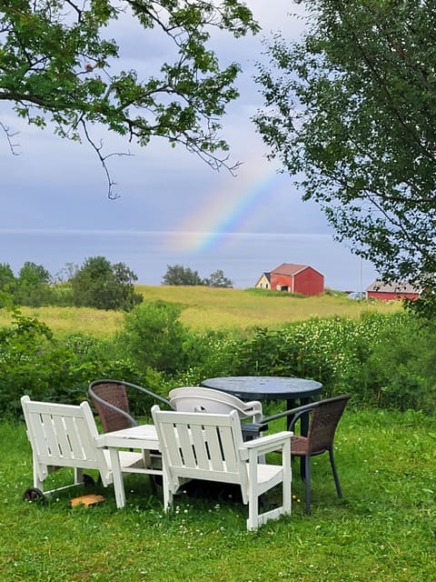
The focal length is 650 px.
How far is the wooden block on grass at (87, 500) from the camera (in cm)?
414.1
